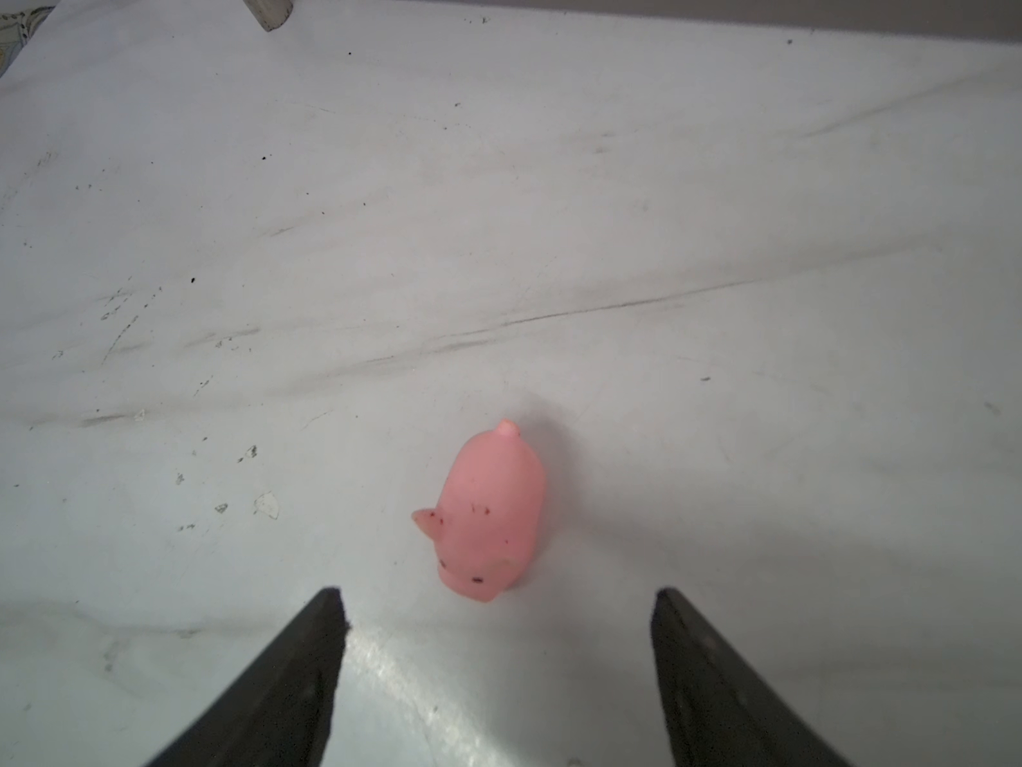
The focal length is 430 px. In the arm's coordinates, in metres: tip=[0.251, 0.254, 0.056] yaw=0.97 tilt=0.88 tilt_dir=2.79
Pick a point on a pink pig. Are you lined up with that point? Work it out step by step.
Pink pig: pixel (482, 524)
Spot straight below the gripper: (538, 598)
Gap right in the picture ~ -0.009 m
Gap up in the picture ~ 0.019 m
Picture right, in the arm's axes = (cos(yaw), sin(yaw)) = (cos(0.97), sin(0.97)) = (0.565, 0.825)
Picture up, in the arm's axes = (-sin(yaw), cos(yaw)) = (-0.825, 0.565)
Move = gap right * picture right + gap up * picture up = -0.009 * (0.565, 0.825) + 0.019 * (-0.825, 0.565) = (-0.021, 0.003) m
Target = tip + move = (0.251, 0.254) + (-0.021, 0.003) = (0.230, 0.257) m
Length of the move = sqrt((-0.021)**2 + 0.003**2) = 0.021 m
Lined up (within 0.02 m)? 0.021 >= 0.02, so no
